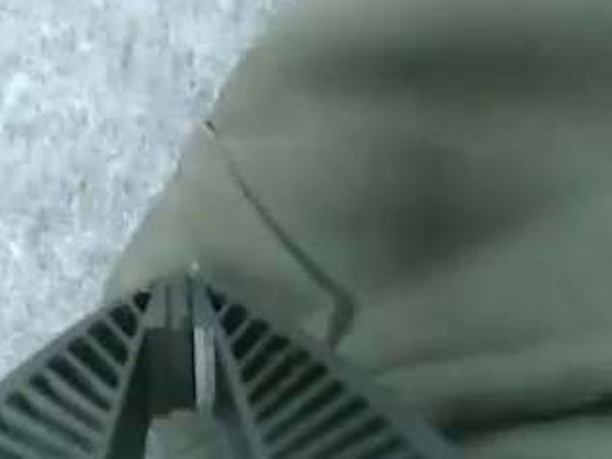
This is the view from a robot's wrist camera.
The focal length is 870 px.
[INFO] depth of pixel (438, 388): 154 mm
[INFO] sensor-to-pixel (607, 341) distance: 153 mm
[INFO] viewer distance to pixel (26, 285): 160 mm
[INFO] nearer the camera, pixel (456, 341) or pixel (183, 82): pixel (456, 341)
[INFO] pixel (407, 107) distance from lens: 149 mm
[INFO] distance between pixel (183, 82) and pixel (456, 341): 77 mm
[INFO] pixel (564, 270) camera distance: 154 mm
